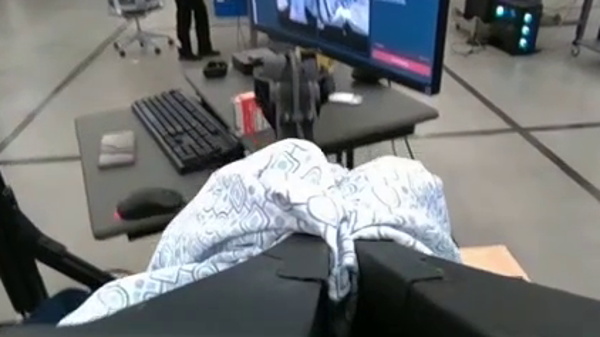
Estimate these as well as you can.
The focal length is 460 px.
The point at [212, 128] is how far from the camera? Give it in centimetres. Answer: 116.3 cm
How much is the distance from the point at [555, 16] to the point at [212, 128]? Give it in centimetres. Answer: 559.8 cm
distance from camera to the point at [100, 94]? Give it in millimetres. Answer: 3997 mm
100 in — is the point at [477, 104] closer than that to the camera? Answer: No
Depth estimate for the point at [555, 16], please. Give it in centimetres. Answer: 544.2 cm
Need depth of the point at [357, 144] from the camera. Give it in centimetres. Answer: 105.5 cm
